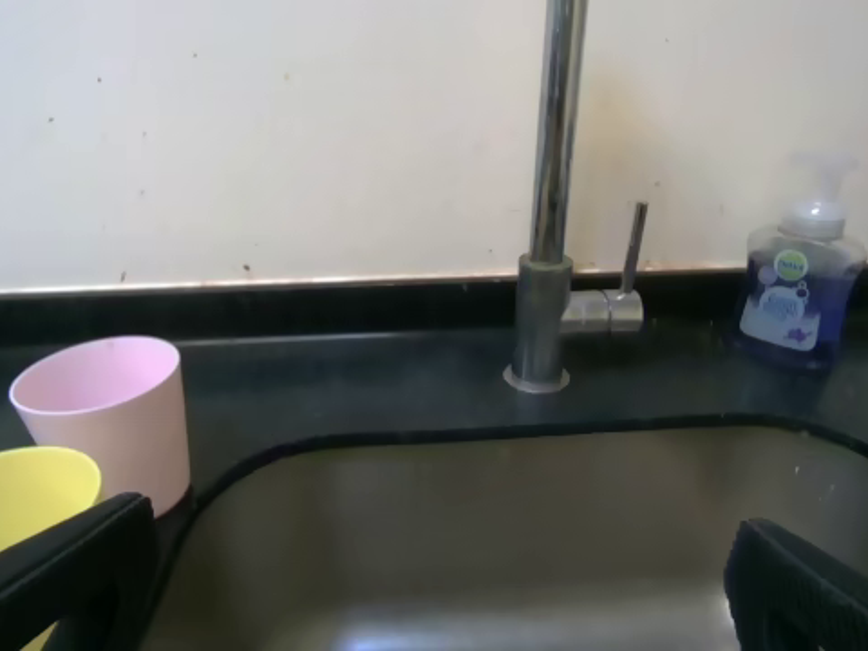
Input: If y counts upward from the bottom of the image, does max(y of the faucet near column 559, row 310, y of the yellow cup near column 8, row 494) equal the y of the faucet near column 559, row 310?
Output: yes
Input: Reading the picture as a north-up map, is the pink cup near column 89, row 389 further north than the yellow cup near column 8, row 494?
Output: yes
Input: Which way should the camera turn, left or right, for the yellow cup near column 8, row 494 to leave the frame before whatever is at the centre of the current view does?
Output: right
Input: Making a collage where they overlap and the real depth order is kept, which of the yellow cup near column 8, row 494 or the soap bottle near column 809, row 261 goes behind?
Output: the soap bottle
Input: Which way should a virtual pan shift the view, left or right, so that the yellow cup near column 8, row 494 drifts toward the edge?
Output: right
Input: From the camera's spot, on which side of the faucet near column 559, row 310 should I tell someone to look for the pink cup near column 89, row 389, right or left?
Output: left
